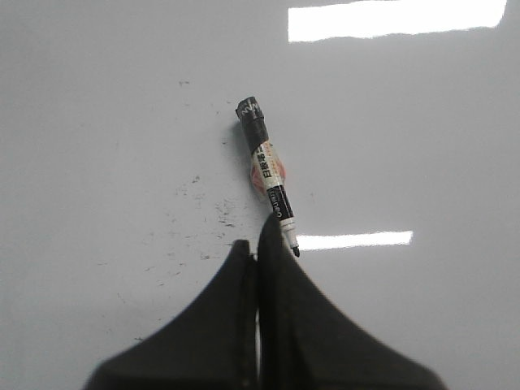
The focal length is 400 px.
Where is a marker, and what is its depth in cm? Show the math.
Pixel: (268, 172)
Edge pixels: (252, 181), (285, 174)
Apparent size = sqrt((285 - 252)**2 + (181 - 174)**2) = 34 px
Real size ~ 2.8 cm
Distance = focal length * real size / apparent size = 400 * 2.8 / 34 = 32.9 cm
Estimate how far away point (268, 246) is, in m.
0.113
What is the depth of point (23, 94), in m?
0.363
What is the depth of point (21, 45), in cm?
37.4
